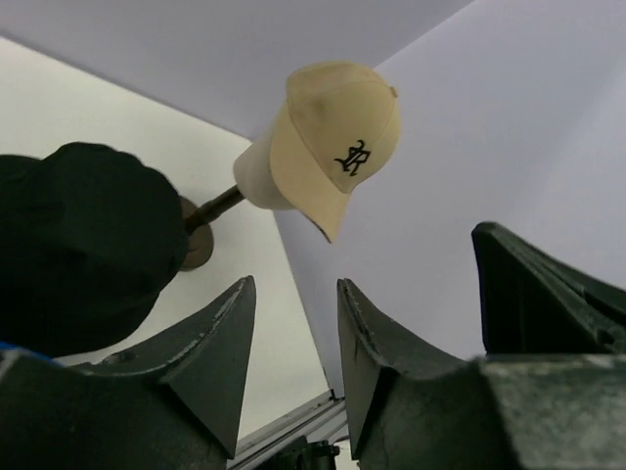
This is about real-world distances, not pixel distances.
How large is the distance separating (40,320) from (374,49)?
2.787ft

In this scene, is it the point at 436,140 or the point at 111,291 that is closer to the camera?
the point at 111,291

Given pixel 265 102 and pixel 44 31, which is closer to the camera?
pixel 44 31

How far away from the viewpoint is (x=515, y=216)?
2.568 feet

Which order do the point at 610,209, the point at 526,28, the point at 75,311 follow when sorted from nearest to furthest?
the point at 75,311, the point at 610,209, the point at 526,28

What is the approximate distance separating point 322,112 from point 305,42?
0.426 meters

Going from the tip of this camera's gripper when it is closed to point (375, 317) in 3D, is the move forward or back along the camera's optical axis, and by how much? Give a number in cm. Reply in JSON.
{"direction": "back", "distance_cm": 4.8}

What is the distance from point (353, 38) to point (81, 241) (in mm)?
738

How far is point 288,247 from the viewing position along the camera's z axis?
1051 millimetres

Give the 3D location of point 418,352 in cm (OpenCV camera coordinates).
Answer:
(2.2, 2.3, 7.7)

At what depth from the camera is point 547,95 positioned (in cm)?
76.5

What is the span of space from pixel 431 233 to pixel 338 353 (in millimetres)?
367

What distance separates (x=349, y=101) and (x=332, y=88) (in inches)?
1.08

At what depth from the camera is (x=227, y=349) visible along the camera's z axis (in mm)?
98

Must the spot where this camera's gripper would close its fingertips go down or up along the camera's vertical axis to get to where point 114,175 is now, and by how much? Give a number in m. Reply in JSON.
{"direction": "up", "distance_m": 0.079}

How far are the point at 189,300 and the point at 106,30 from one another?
47.9cm

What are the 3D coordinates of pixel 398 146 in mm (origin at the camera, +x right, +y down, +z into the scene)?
(209, -222, 917)

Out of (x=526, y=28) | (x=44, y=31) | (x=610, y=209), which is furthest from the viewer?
(x=526, y=28)

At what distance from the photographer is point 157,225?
0.389 meters

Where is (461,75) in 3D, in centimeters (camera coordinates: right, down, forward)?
(33.5, -36.5, 85.2)

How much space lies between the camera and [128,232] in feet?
1.176

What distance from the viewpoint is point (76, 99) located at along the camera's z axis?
0.658 metres

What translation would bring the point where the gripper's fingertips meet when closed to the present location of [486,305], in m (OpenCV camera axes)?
(0.112, 0.023, 0.084)

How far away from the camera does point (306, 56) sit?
849 mm

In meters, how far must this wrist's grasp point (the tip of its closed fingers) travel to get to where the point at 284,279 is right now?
0.804

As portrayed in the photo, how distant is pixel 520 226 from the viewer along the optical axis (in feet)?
2.552
